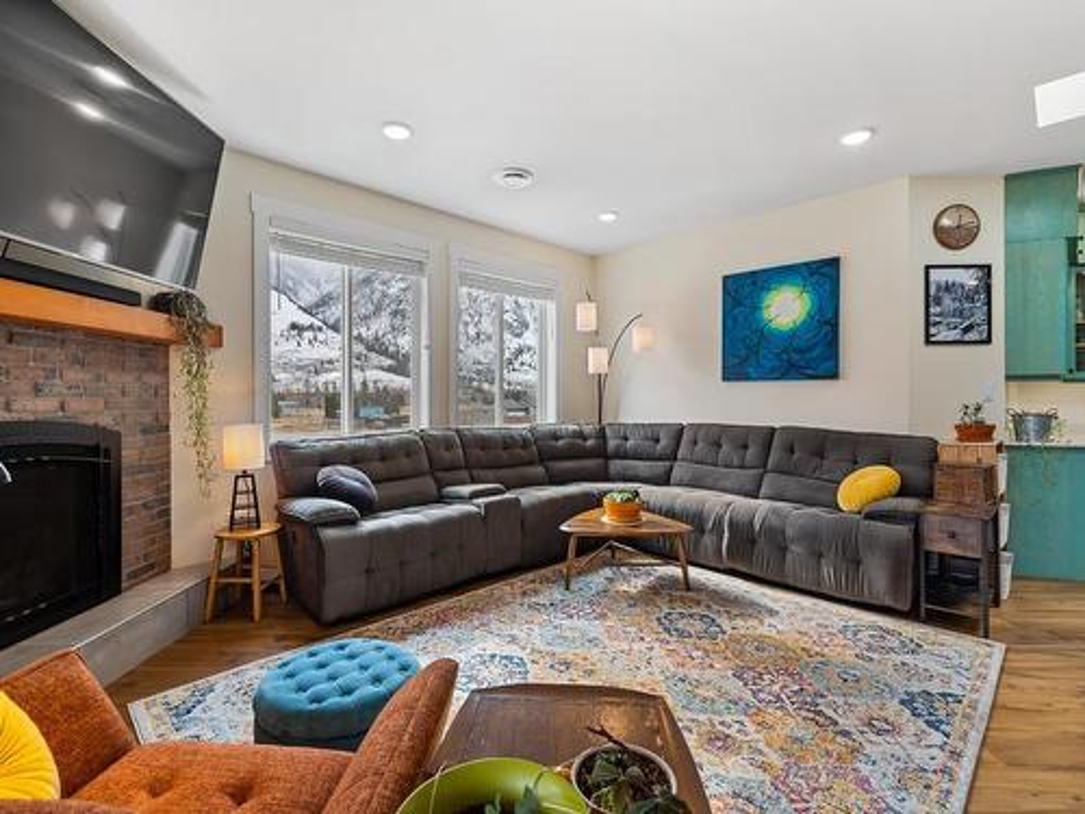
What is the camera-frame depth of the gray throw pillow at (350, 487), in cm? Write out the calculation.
Opposite edges: (317, 472), (378, 500)
Actual size parallel to the image plane ≈ 38.7 cm
Size in pixels = √((378 - 317)² + (500 - 472)²) = 67 px
Focal length ≈ 540 px
Distance = focal length · actual size / size in pixels = 540 · 38.7 / 67 = 311.9 cm
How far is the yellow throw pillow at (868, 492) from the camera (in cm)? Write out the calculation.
Opposite edges: (836, 504), (900, 474)
Actual size parallel to the image plane ≈ 41.5 cm
Size in pixels = √((900 - 836)² + (504 - 474)²) = 71 px
Distance = focal length · actual size / size in pixels = 540 · 41.5 / 71 = 315.6 cm
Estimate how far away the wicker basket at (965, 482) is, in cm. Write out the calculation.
Opposite edges: (933, 484), (997, 486)
Actual size parallel to the image plane ≈ 35.1 cm
Size in pixels = √((997 - 933)² + (486 - 484)²) = 64 px
Distance = focal length · actual size / size in pixels = 540 · 35.1 / 64 = 296.2 cm
